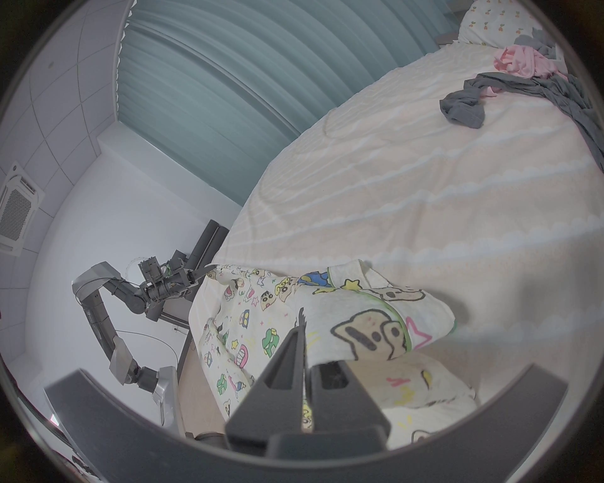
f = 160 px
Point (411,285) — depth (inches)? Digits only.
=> 5.2
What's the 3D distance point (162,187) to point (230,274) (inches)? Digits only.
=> 96.1
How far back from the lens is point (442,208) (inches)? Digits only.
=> 5.4
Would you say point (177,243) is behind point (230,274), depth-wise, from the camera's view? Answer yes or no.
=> Yes.
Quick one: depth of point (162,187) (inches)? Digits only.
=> 71.6
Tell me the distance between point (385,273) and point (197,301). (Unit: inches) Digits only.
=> 38.3
